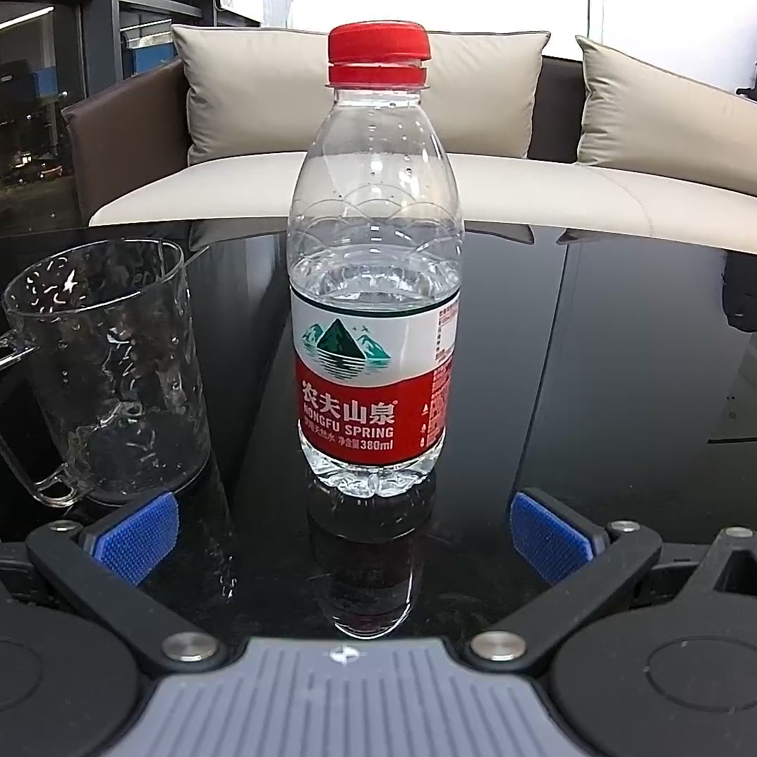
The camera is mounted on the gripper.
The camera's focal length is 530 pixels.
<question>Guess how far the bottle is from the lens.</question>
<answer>0.159 metres.</answer>
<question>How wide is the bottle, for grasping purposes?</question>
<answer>0.059 metres.</answer>
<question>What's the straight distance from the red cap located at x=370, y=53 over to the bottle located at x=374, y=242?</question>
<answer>0.060 metres.</answer>
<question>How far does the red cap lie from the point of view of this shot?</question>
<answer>0.136 metres.</answer>
